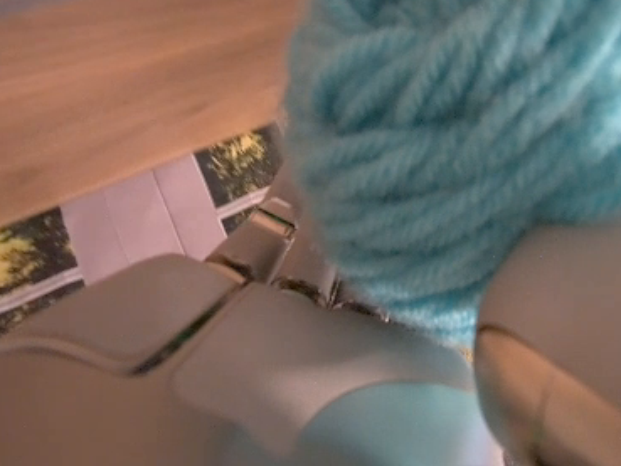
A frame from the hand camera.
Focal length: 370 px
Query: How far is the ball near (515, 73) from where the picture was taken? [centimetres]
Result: 5.4
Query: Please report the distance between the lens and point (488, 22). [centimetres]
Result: 5.4
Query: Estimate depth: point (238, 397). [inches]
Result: 2.4
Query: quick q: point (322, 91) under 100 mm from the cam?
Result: yes
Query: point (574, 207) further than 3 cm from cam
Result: yes
